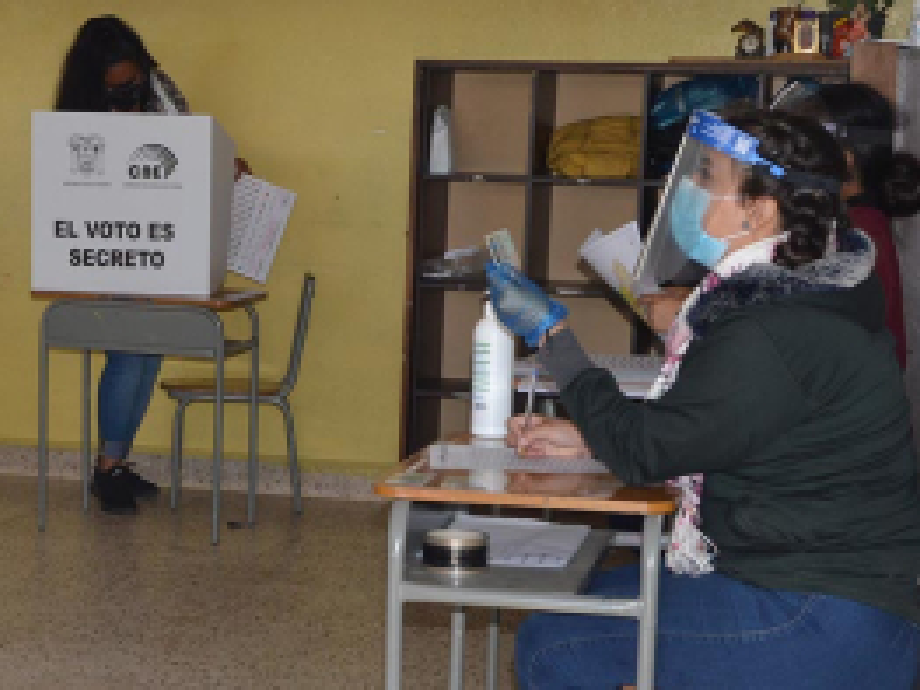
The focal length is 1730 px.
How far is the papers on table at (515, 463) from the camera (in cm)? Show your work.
Opposite edges: (427, 457), (601, 463)
Actual span: about 26.0 cm
Span in pixels = sqrt((601 - 427)^2 + (463 - 457)^2) = 174 px
Distance = focal length * actual span / span in pixels = 1730 * 26.0 / 174 = 258.5 cm
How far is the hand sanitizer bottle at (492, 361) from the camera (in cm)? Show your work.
Opposite edges: (490, 301), (485, 440)
Actual span: about 22.6 cm
Span in pixels = sqrt((490 - 485)^2 + (440 - 301)^2) = 139 px
Distance = focal length * actual span / span in pixels = 1730 * 22.6 / 139 = 281.3 cm
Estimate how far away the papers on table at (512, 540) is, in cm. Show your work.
Opposite edges: (451, 523), (589, 536)
Actual span: about 21.8 cm
Span in pixels = sqrt((589 - 451)^2 + (536 - 523)^2) = 139 px
Distance = focal length * actual span / span in pixels = 1730 * 21.8 / 139 = 271.3 cm
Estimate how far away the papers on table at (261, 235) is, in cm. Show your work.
Opposite edges: (268, 181), (235, 274)
Actual span: about 34.6 cm
Span in pixels = sqrt((268 - 235)^2 + (274 - 181)^2) = 99 px
Distance = focal length * actual span / span in pixels = 1730 * 34.6 / 99 = 604.6 cm
